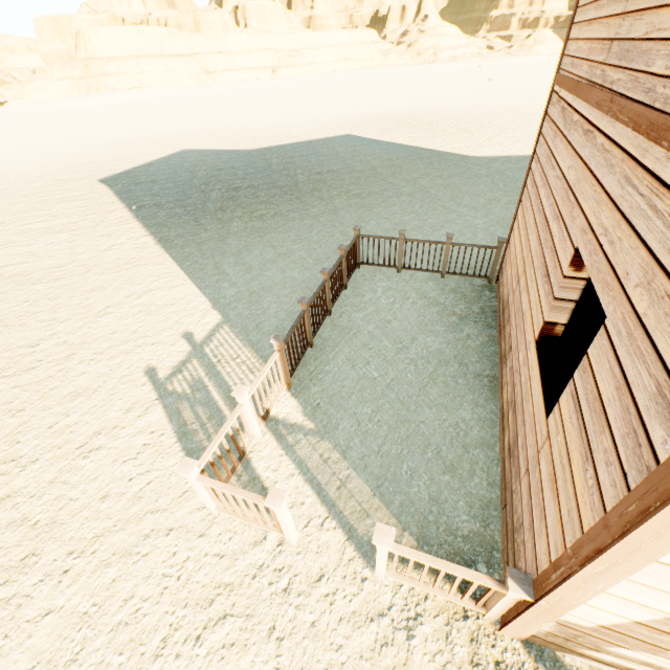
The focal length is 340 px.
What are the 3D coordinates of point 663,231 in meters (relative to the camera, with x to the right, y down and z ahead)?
(1.72, -0.54, 1.76)

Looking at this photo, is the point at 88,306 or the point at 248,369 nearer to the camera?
the point at 248,369

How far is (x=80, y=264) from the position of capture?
30.5 ft

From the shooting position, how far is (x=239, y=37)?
245 ft

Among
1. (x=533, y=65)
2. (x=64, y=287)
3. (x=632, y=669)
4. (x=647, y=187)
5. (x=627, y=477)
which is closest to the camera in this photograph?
(x=627, y=477)

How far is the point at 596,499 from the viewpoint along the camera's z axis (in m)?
1.93

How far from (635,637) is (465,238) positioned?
8494 millimetres

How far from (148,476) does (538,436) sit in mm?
4593

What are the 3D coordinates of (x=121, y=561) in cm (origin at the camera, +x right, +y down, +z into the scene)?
(-232, 247, 364)

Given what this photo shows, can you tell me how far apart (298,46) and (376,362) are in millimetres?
101878

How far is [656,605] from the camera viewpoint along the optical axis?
189cm

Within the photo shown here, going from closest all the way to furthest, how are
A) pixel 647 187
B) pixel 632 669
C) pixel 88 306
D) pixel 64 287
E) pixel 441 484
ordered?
pixel 647 187 → pixel 632 669 → pixel 441 484 → pixel 88 306 → pixel 64 287

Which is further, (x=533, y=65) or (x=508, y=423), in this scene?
(x=533, y=65)

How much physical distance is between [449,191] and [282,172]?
7.71 m

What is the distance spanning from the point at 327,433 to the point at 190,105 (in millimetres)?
51472

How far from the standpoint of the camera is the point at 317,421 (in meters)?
4.88

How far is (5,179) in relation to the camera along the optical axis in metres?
17.5

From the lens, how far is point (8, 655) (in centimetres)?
311

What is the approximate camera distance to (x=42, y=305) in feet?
25.5

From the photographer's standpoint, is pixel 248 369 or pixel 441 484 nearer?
pixel 441 484

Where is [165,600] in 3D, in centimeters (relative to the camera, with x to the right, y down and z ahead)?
(-169, 266, 336)

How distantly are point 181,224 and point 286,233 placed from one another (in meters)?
3.85

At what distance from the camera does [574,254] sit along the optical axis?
9.86ft
